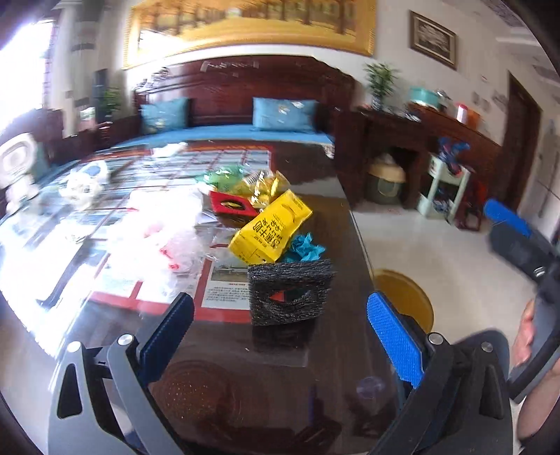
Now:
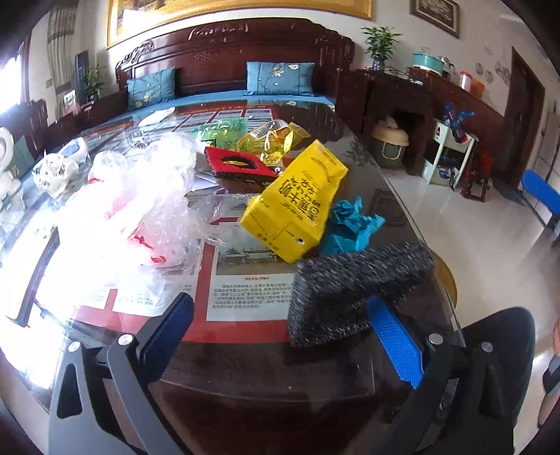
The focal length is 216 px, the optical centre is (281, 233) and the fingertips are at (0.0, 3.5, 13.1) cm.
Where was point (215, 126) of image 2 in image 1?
[218, 172]
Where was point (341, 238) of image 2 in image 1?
[292, 260]
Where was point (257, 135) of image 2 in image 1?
[249, 182]
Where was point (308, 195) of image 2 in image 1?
[274, 231]
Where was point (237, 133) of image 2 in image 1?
[235, 178]
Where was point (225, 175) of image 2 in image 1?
[222, 214]
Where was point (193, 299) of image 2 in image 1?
[193, 295]
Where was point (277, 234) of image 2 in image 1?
[250, 255]
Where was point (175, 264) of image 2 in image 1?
[184, 270]
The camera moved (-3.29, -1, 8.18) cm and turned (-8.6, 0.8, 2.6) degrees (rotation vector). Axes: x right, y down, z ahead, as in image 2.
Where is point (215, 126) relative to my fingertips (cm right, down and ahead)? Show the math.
In image 1: (218, 172)
Lens distortion: too large to triangulate
Estimated depth ~ 27.6 cm
Right of the camera ~ -9.5 cm
Down from the camera ~ -15.6 cm
Offset = (right, down, depth) - fingertips = (-9.5, -15.6, 27.6) - (0.0, 3.5, 13.1) = (-9.5, -19.1, 14.5) cm
Between the fingers? no
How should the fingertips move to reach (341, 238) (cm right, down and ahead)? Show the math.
In image 1: (292, 260)
Lens distortion: small
Without the rotation = (292, 260) rotated by (8.6, -0.8, -2.6) degrees = (289, 227)
Parallax in x = 289 - 341 = -52 px
Pixels from centre = 289 - 281 = 8 px
Depth = (focal length * move right - pixels from centre * move ahead) / parallax = (216 * (-3.29) - 8 * 8.18) / (-52) = (-710.64 - 65.44) / (-52) = -776.08 / (-52) = 14.9 cm
Right of the camera ~ 4.3 cm
Down from the camera ~ 0.3 cm
Offset = (right, down, depth) - fingertips = (4.3, 0.3, 14.9) - (0.0, 3.5, 13.1) = (4.3, -3.2, 1.8) cm
Between the fingers? no
